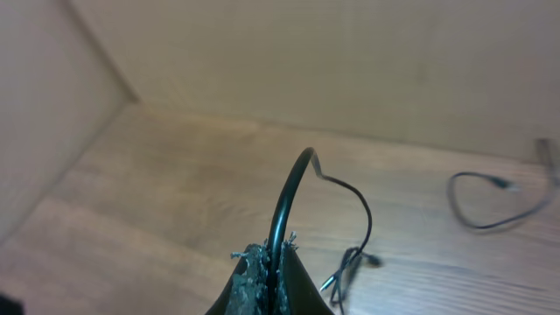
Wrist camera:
the surface at (46,104) range from camera:
75.5 cm
the surface at (545,37) range from camera:
39.7 cm
the surface at (206,160) range from camera:
74.6 cm
the surface at (515,46) range from camera:
41.8 cm
